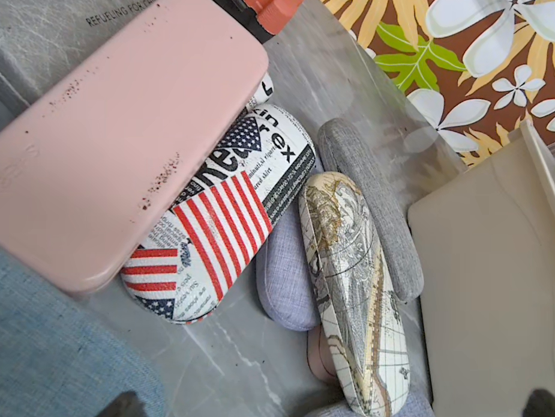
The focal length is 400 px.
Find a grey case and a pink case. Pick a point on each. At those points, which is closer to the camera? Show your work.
Grey case: at (41, 12), depth ≈ 20.6 cm
Pink case: at (65, 189), depth ≈ 17.0 cm
Compare the depths: 17.0 < 20.6
Closer to the camera: pink case
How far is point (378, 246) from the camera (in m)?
0.30
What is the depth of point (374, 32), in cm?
68.1
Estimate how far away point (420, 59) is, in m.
0.72
